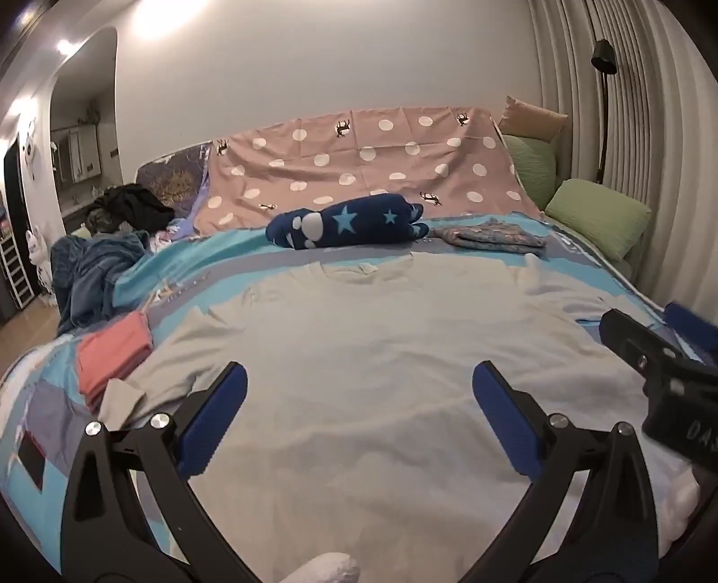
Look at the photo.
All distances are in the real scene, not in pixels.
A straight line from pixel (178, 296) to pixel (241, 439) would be 49.7 cm long.
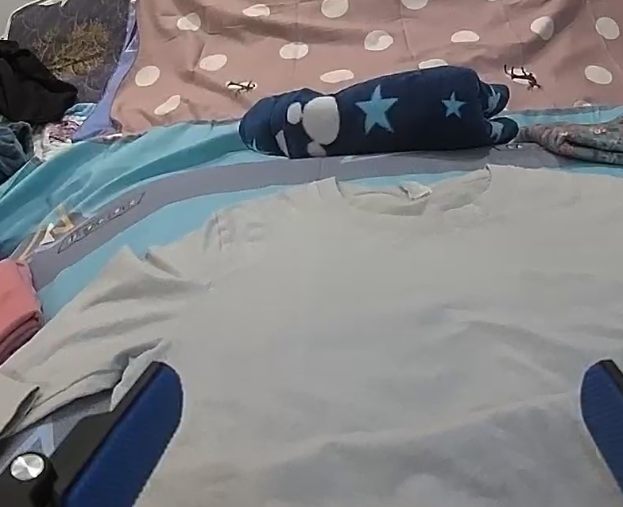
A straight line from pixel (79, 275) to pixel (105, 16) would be 105.5 cm long.
